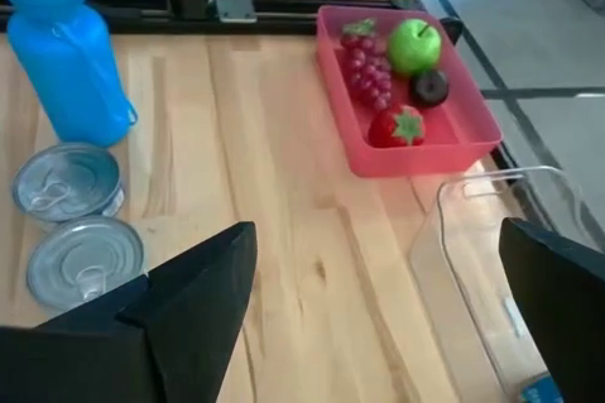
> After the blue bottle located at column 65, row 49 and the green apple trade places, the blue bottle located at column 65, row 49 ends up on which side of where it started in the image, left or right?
right
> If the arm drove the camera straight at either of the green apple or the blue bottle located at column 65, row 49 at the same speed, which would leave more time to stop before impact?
the green apple
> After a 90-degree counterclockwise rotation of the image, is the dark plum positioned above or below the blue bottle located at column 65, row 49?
above
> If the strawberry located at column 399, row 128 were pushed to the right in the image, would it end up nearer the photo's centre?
no
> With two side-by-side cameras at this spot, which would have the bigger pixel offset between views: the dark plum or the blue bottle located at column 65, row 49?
the blue bottle
